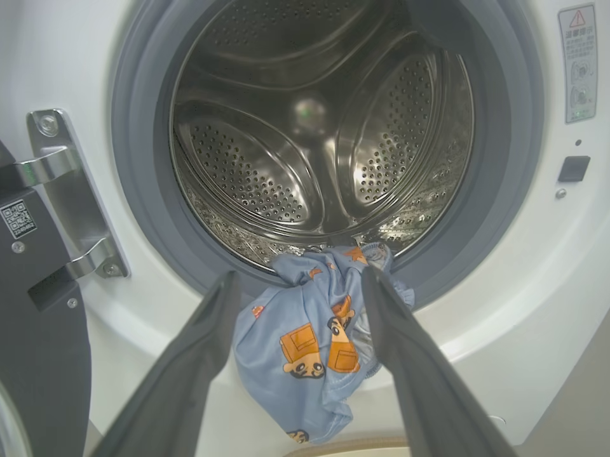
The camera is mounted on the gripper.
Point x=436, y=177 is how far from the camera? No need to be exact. 21 inches
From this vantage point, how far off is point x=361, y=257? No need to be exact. 13 inches
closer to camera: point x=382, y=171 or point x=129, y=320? Point x=129, y=320
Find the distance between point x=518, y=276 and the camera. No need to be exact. 12 inches
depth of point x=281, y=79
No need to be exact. 19 inches
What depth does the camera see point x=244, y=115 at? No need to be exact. 20 inches
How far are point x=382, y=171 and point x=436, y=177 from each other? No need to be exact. 4 inches
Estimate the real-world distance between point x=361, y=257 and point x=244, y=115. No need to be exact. 12 inches
